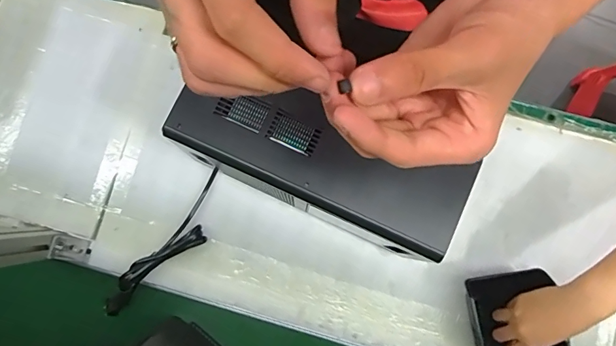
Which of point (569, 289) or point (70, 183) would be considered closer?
point (569, 289)

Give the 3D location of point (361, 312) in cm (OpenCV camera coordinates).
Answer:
(8.1, 21.1, 68.8)

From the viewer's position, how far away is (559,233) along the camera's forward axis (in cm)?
70.1

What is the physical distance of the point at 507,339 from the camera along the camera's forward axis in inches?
25.13

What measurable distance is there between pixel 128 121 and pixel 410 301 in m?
0.526

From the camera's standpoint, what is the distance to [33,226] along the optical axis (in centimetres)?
69.8

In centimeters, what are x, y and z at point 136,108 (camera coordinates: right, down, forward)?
(-27.8, -10.5, 72.7)

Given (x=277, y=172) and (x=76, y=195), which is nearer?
(x=277, y=172)

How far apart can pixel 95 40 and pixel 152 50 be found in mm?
102

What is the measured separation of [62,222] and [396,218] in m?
0.517

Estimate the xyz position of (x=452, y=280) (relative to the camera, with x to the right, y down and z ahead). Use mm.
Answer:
(215, 160, 682)

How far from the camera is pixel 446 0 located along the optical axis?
0.832 ft

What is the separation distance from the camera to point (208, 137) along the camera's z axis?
525mm

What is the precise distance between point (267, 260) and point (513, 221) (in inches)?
15.38

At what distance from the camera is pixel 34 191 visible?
2.323 ft

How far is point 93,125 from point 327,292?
0.462m

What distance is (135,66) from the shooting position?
0.736 metres

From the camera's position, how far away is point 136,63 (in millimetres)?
735

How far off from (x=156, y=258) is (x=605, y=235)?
670 mm

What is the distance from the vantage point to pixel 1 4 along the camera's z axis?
750mm

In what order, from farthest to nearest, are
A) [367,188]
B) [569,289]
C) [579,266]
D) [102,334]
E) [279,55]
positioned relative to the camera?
[102,334]
[579,266]
[569,289]
[367,188]
[279,55]

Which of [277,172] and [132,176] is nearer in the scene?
[277,172]

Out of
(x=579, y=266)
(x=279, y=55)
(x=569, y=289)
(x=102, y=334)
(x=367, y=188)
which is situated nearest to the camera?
(x=279, y=55)
